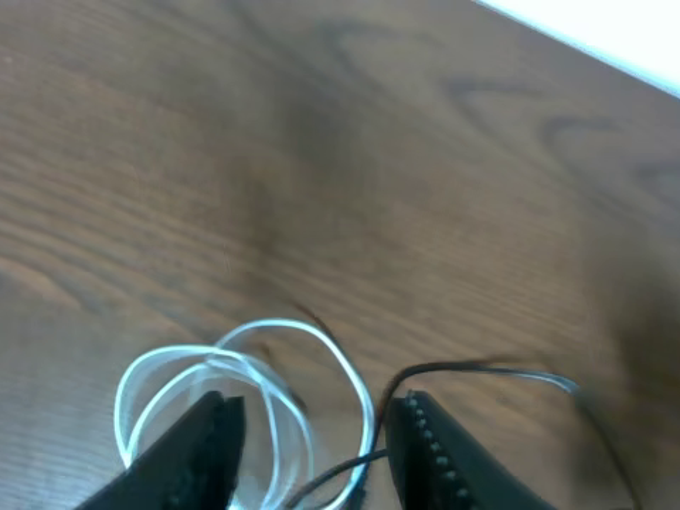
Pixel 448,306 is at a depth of 338mm.
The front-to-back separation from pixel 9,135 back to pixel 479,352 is 65mm.
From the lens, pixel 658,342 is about 389mm away.
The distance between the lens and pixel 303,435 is 289mm.
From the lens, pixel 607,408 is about 360mm away.
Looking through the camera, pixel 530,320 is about 356mm away.
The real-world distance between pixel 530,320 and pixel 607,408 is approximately 91mm.
